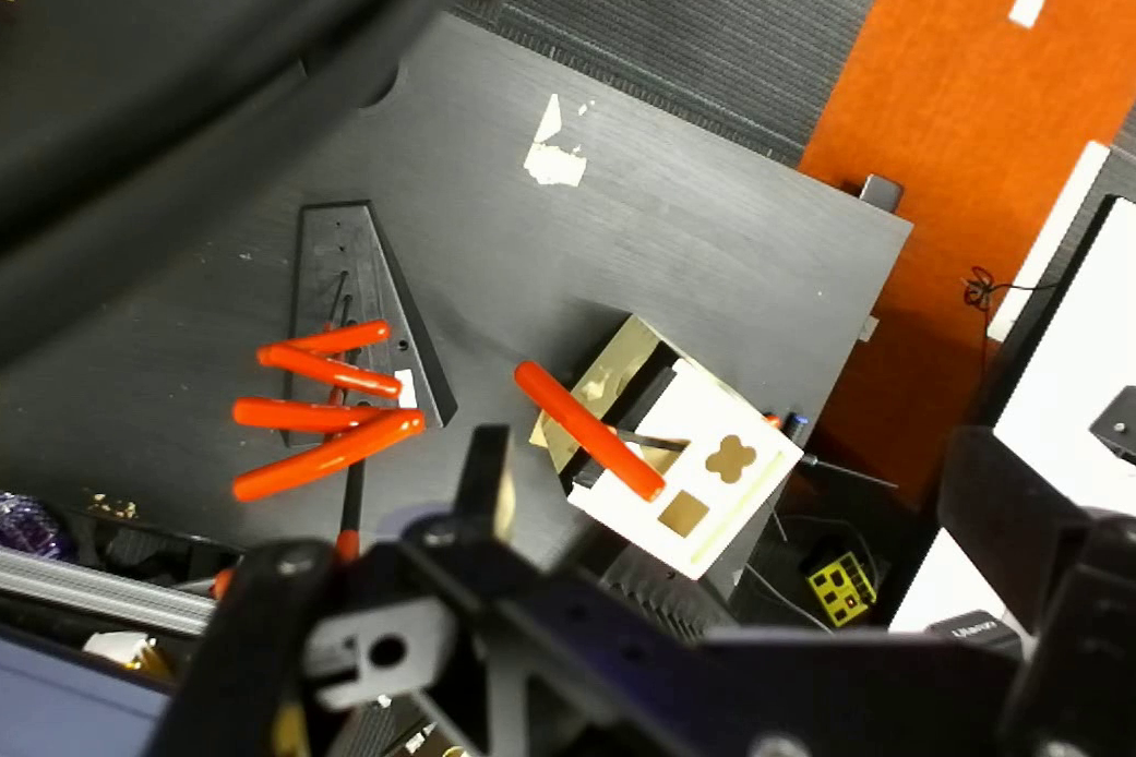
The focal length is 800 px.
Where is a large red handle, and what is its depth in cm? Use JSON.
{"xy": [537, 382], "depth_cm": 52.9}
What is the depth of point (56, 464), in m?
0.688
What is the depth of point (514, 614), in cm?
9.0
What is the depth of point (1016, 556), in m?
0.133
